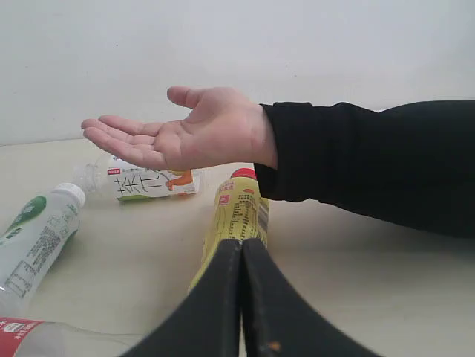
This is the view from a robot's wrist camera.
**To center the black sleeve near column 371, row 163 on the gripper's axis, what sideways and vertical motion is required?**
right 102 millimetres, down 22 millimetres

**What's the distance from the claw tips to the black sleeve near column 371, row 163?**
roughly 190 millimetres

